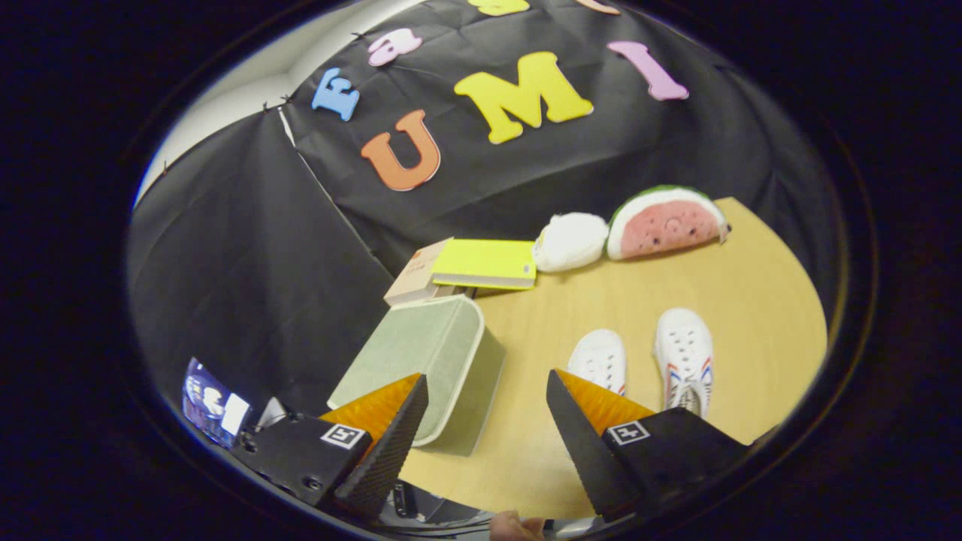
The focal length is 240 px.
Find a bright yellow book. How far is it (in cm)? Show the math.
Pixel: (479, 264)
Edge pixels: (435, 262), (534, 265)
Size in the image = sqrt((534 - 435)^2 + (265 - 262)^2) = 99 px
True size ≈ 23.9 cm
Distance = focal length * true size / size in the image = 240 * 23.9 / 99 = 57.9 cm
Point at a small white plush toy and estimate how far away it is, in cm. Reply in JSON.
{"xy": [569, 245], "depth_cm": 48.6}
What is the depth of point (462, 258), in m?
0.589
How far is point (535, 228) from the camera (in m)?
0.724
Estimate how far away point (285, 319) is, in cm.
67.2
